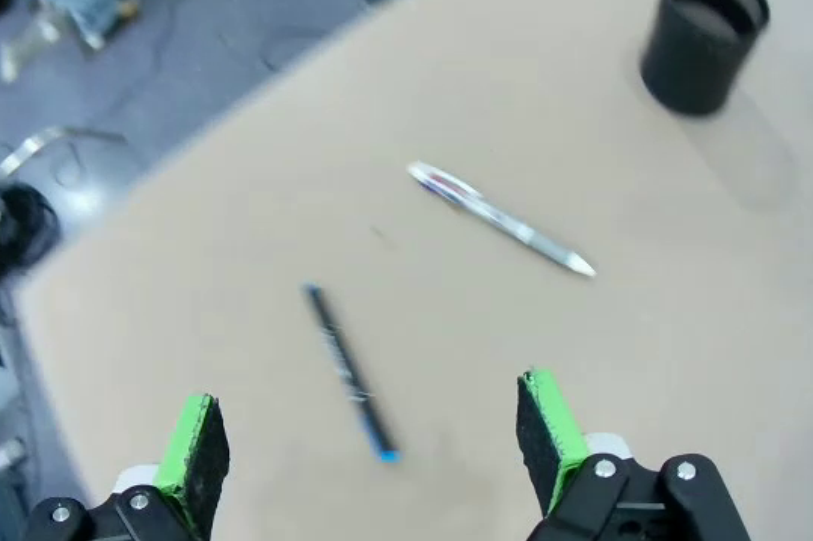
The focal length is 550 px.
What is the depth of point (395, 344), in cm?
36.6
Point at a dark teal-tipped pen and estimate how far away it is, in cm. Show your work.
Pixel: (349, 369)
Edge pixels: (308, 285), (391, 461)
Span in pixels = sqrt((391 - 308)^2 + (461 - 285)^2) = 195 px
Real span: about 13.5 cm
Depth = focal length * real span / span in pixels = 550 * 13.5 / 195 = 38.1 cm
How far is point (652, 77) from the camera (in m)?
0.353
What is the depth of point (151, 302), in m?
0.425
